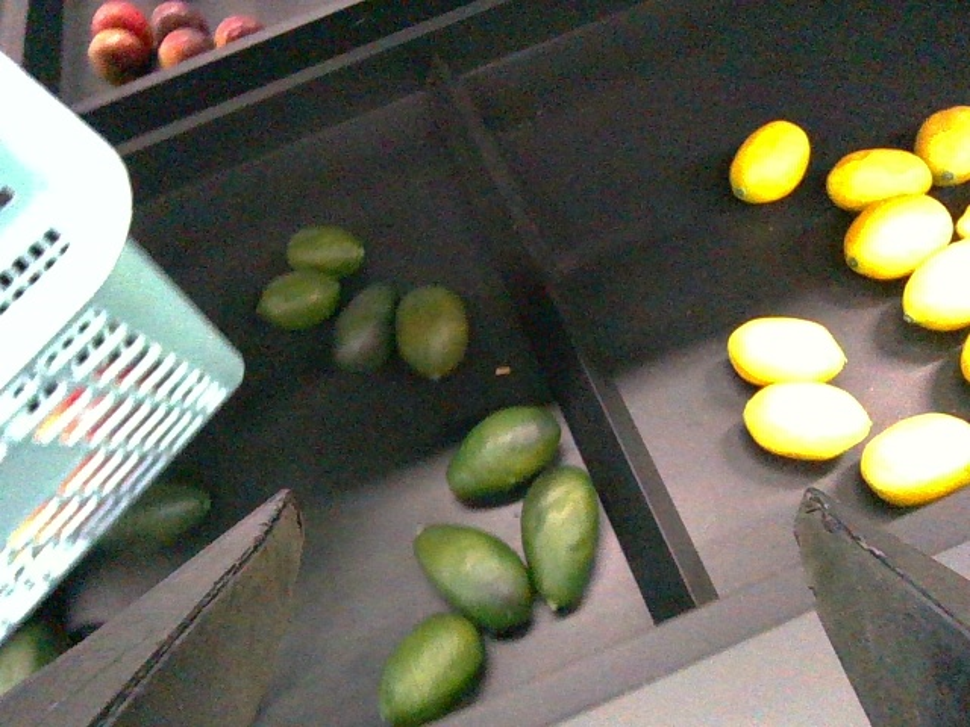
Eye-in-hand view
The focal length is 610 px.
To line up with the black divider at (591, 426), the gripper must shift right.
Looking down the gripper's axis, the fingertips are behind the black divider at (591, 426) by 32.2 cm.
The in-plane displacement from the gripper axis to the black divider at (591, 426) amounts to 7.6 cm right and 21.2 cm down.
